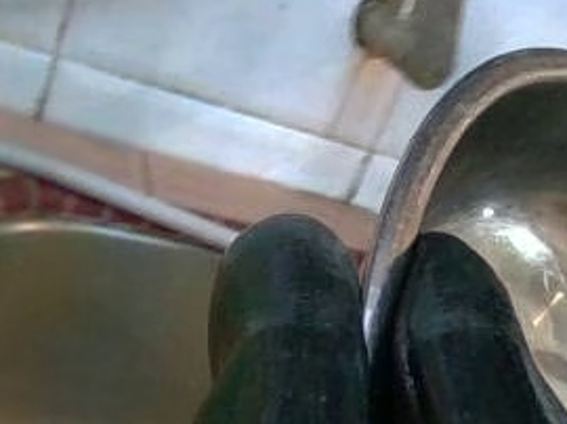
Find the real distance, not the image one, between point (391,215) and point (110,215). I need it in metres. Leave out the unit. 0.318
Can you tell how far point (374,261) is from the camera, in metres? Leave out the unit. 0.095
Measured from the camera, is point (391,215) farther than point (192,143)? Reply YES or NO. NO
